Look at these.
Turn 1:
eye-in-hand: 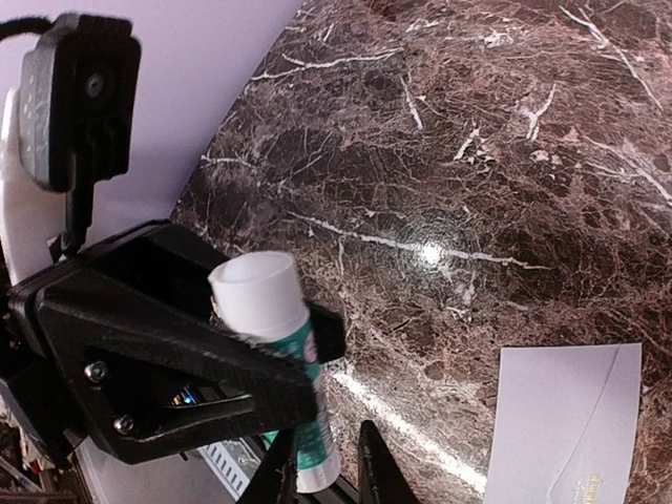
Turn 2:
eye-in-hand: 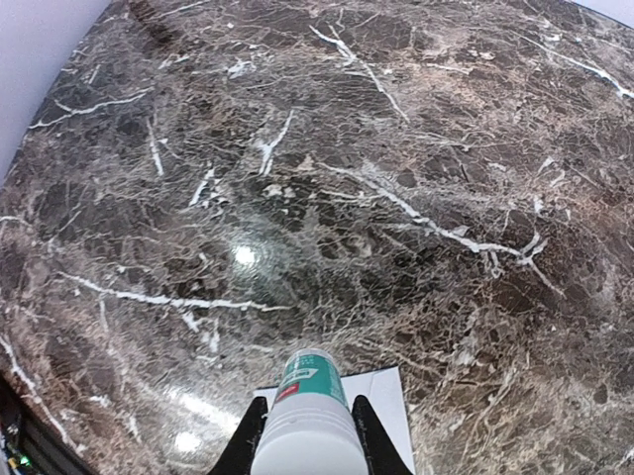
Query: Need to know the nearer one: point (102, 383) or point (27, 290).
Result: Point (102, 383)
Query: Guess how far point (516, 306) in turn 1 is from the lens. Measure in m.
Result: 0.246m
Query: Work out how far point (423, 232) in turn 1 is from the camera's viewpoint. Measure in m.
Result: 0.308m
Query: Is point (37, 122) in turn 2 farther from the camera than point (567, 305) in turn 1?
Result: Yep
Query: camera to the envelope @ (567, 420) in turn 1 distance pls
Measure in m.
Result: 0.196m
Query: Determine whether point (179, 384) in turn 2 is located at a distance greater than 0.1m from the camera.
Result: Yep
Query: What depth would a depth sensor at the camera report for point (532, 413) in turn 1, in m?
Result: 0.212m
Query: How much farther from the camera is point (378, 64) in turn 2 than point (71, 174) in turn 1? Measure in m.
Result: 0.209m
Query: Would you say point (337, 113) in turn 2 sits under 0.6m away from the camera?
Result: Yep
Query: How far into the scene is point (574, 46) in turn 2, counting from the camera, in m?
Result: 0.261m
